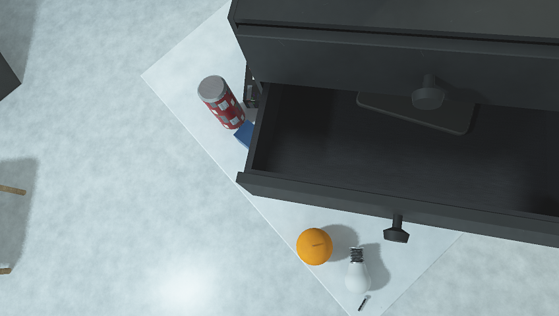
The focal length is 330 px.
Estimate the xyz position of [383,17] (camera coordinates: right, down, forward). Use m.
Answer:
(0.086, -0.117, 0.277)

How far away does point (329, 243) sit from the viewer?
1.811ft

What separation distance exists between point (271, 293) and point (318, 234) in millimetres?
938

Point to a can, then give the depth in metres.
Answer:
(221,101), 0.573 metres

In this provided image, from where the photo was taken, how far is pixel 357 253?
553mm

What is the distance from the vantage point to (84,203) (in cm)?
163.1

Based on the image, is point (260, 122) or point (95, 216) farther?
point (95, 216)

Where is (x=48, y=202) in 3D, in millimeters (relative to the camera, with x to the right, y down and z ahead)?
(-1155, 222, 1663)

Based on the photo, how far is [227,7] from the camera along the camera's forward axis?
783mm

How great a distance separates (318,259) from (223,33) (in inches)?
21.16

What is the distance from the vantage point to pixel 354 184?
0.42 meters

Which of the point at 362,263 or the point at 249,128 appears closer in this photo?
the point at 362,263

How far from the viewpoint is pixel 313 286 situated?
4.462 ft

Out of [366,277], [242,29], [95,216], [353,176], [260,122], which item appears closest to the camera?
[242,29]

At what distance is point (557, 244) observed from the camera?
34.7 cm

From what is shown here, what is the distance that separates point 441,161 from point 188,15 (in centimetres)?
180.6

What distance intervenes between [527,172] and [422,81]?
197 millimetres

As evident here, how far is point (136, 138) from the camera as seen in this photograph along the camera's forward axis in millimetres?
1690

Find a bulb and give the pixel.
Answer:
(357,273)
